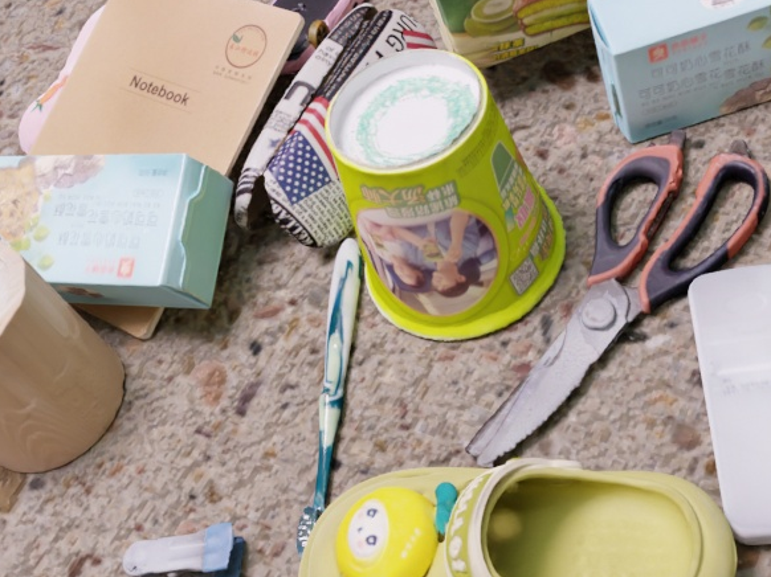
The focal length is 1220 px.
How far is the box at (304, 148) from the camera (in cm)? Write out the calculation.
Edges: (397, 10), (293, 237)
Physical span parallel to the image plane: about 14.6 cm
Span in the image = sqrt((397 - 293)^2 + (237 - 10)^2) = 250 px
Depth = focal length * physical span / span in the image = 1220 * 14.6 / 250 = 71.2 cm
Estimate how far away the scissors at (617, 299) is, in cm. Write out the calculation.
Edges: (465, 450), (769, 183)
Physical span parallel to the image plane: about 20.6 cm
Span in the image = sqrt((769 - 465)^2 + (450 - 183)^2) = 405 px
Depth = focal length * physical span / span in the image = 1220 * 20.6 / 405 = 62.1 cm
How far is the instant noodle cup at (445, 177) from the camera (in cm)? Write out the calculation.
Edges: (405, 50), (480, 337)
Physical span parallel to the image plane: about 15.0 cm
Span in the image = sqrt((480 - 405)^2 + (337 - 50)^2) = 297 px
Depth = focal length * physical span / span in the image = 1220 * 15.0 / 297 = 61.6 cm
